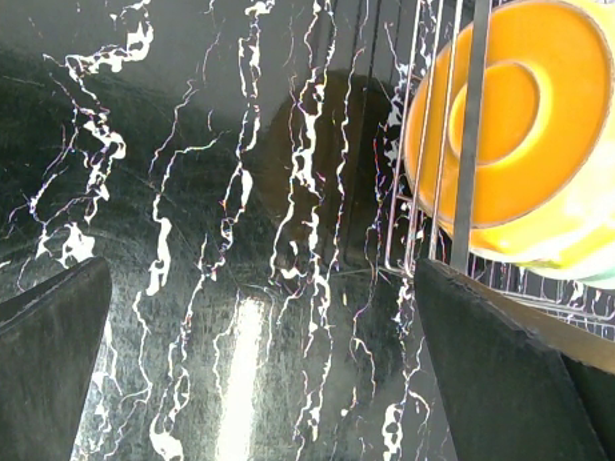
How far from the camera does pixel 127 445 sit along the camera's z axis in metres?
0.34

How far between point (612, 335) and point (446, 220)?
1.586 feet

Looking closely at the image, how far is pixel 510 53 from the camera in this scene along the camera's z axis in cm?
37.4

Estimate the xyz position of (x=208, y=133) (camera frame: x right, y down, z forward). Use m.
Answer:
(-0.071, -0.070, 0.368)

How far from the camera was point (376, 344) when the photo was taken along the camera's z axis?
0.47 meters

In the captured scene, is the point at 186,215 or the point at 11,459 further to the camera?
the point at 186,215

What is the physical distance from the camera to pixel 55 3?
303 mm

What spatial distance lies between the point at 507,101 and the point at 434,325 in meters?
0.28

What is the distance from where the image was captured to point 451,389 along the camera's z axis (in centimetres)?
12.6

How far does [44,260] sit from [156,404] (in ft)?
0.40

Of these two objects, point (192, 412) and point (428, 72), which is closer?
point (192, 412)

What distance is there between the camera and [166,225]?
35.0 cm

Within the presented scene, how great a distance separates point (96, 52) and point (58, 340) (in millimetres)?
264

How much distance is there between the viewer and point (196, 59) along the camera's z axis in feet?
1.19

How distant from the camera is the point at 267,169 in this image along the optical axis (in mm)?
399

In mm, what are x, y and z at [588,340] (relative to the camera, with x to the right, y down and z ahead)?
(48, 19, 94)

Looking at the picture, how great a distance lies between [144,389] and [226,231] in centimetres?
12.1

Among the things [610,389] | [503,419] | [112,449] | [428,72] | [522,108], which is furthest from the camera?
[428,72]

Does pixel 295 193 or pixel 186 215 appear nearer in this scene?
pixel 186 215

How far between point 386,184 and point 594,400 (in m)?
0.41

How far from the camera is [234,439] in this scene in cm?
38.5

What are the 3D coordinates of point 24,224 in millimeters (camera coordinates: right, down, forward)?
(-168, -3, 296)

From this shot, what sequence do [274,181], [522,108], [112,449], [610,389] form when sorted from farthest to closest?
[274,181]
[522,108]
[112,449]
[610,389]
